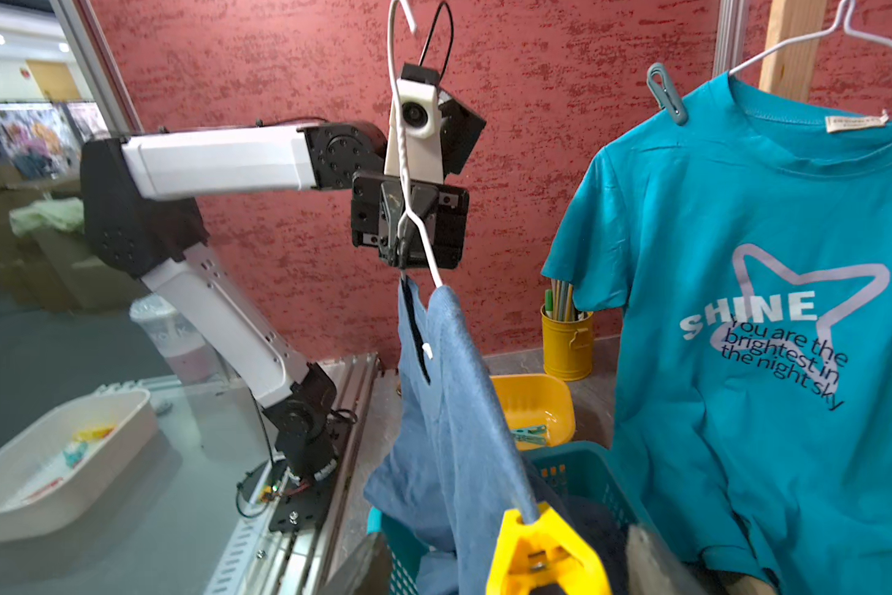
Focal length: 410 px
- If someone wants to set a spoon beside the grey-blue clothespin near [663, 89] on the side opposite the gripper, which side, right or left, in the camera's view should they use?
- right
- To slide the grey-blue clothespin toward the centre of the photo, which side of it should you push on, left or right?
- right
